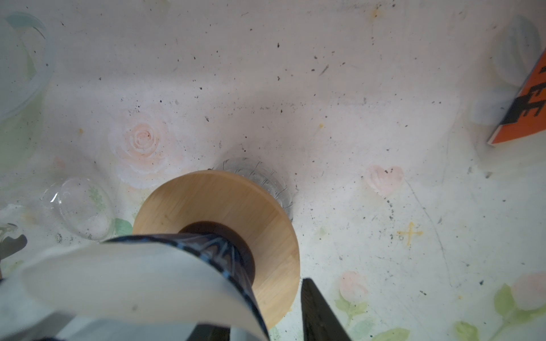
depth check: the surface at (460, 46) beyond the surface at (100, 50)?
no
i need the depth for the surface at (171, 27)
20.4 cm
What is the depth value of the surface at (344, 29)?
18.2 cm
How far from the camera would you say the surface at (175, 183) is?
12.0 cm
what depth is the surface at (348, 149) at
20.5 cm
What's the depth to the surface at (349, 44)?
18.4 cm
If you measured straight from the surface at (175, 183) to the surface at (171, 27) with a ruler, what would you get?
18.1 cm
